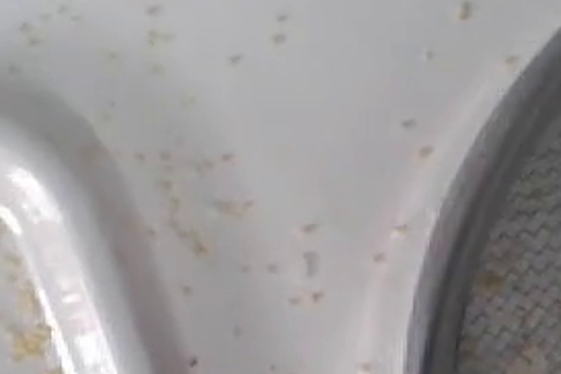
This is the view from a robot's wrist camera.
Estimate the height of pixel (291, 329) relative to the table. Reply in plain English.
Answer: Measured up from the table, pixel (291, 329) is at 0.0 centimetres.
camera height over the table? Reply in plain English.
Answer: The camera is 19.7 centimetres above the table.
